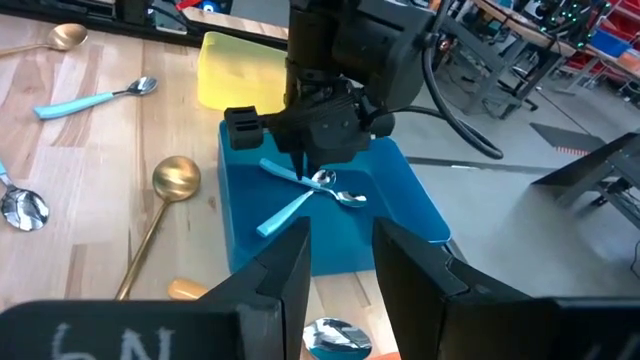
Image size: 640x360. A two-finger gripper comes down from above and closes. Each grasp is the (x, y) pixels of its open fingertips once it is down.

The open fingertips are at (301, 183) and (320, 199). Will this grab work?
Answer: No

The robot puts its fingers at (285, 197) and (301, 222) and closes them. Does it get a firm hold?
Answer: Yes

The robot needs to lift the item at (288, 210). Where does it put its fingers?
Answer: [[278, 204], [297, 221]]

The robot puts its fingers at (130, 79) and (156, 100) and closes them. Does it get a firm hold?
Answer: Yes

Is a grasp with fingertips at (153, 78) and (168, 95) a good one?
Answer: No

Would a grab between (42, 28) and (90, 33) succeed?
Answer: No

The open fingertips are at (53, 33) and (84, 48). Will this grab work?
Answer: Yes

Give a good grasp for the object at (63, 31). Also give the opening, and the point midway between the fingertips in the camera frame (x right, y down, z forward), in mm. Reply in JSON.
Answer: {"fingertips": [[43, 49], [90, 33]], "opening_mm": 84, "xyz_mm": [-369, -199, 476]}

